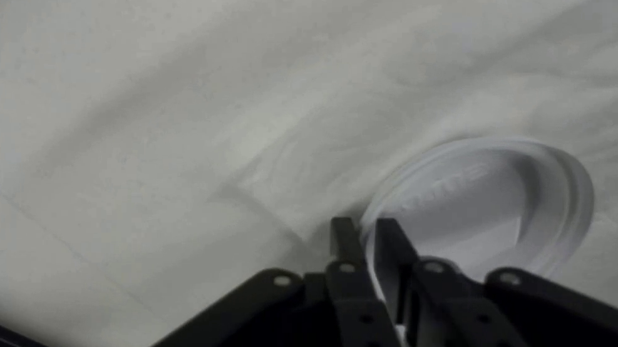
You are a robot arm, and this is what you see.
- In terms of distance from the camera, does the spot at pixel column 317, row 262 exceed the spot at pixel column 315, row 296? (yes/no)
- Yes
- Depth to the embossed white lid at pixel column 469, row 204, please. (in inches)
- 7.2 inches
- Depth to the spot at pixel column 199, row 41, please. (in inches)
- 5.3 inches
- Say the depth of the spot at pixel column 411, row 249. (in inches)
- 5.6 inches
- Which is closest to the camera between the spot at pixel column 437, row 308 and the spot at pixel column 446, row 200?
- The spot at pixel column 437, row 308
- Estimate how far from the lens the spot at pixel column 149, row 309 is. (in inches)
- 7.3 inches
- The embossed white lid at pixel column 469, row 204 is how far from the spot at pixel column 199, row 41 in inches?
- 4.6 inches
